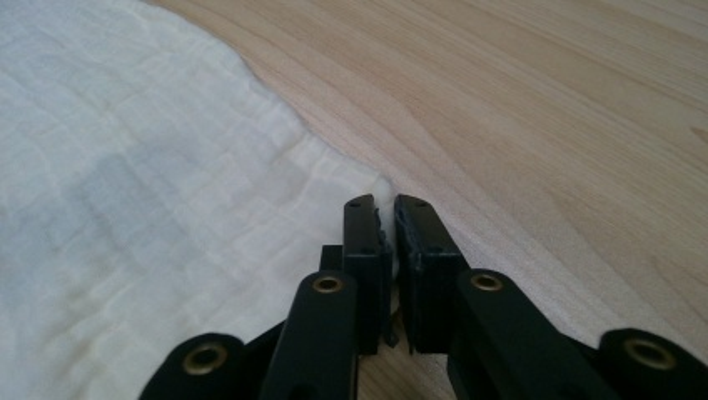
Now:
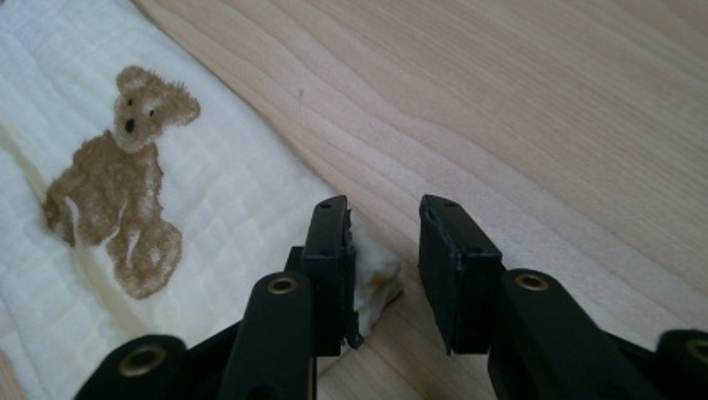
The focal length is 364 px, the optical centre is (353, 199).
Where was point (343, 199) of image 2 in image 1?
on the gripper
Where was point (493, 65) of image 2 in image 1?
hidden
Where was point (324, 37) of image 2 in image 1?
[127, 249]
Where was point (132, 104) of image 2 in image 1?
out of view
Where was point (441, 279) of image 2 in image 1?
on the gripper
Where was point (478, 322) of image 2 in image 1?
on the gripper
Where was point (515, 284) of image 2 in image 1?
on the gripper
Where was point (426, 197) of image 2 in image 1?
on the gripper
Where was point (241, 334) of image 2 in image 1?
on the gripper
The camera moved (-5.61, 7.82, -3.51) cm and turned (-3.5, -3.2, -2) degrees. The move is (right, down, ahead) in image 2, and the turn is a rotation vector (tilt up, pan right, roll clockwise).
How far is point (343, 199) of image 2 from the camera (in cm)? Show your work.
Same point in image 1: it moves with the camera, so can't triangulate
Estimated depth ≈ 9.4 cm
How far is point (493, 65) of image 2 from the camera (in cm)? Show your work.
Same point in image 1: hidden, so can't triangulate
Estimated depth ≈ 14.5 cm
